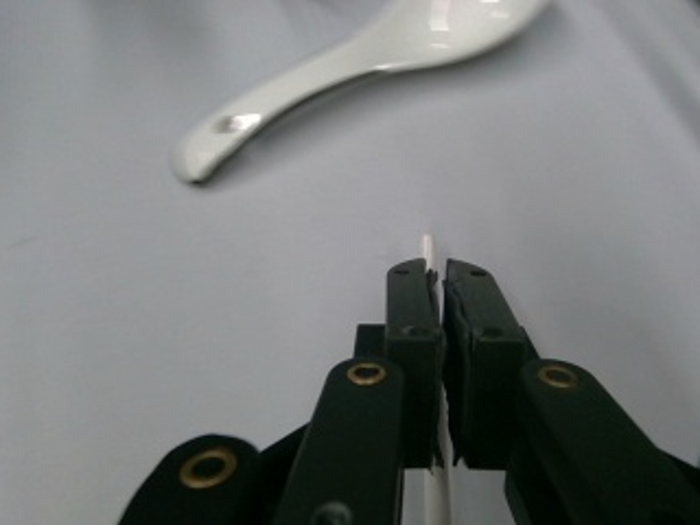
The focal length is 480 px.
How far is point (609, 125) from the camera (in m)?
0.147
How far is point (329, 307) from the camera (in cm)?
12.8
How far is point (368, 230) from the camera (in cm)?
13.7
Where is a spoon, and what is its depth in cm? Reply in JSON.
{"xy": [427, 33], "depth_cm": 15.7}
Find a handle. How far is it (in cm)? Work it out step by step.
Pixel: (230, 125)
Edges: (176, 168), (357, 49)
Span in pixels = sqrt((357 - 176)^2 + (168 - 49)^2) = 217 px
Real span ≈ 6.8 cm
Depth = focal length * real span / span in pixels = 480 * 6.8 / 217 = 15.0 cm
